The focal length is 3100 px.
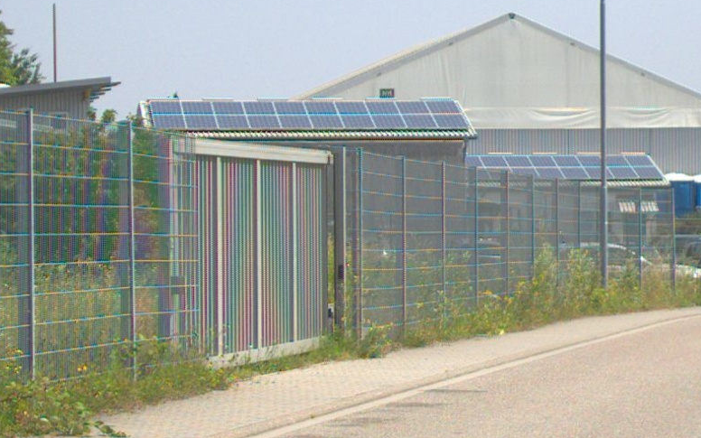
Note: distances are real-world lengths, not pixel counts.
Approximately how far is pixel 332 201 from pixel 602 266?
1583 cm

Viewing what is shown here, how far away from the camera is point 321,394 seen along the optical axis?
80.4 feet

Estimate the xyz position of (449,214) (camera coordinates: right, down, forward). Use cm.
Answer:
(113, -5, 3524)

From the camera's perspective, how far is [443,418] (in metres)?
22.3

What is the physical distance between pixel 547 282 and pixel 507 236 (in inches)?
103

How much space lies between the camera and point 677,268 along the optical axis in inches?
2136

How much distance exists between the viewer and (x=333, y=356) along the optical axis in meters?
29.7

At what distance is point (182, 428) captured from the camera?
2042cm

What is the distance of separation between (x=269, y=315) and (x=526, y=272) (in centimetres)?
1314

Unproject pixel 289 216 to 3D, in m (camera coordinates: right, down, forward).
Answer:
(-0.57, -0.03, 28.93)

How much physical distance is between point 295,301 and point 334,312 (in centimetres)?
175

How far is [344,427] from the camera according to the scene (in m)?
21.2

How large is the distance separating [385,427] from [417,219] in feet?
40.5

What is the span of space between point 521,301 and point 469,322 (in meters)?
3.64

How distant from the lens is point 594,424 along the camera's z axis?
71.8 feet

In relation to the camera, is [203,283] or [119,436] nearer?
[119,436]

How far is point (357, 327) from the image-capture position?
31214 mm

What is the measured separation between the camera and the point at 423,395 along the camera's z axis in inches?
990

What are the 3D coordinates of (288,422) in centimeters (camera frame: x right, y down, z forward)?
(-43, 139, 2128)
